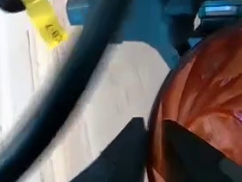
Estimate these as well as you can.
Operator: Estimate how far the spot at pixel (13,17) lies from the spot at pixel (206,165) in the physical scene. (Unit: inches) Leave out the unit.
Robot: 12.0
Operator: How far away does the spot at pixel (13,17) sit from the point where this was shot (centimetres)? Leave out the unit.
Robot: 31.8
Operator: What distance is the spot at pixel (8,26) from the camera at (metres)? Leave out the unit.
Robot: 0.317
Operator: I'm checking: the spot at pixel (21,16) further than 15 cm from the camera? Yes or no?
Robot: yes
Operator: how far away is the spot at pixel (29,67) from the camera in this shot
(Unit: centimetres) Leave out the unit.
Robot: 29.7
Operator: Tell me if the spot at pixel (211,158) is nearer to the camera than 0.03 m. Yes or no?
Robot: no
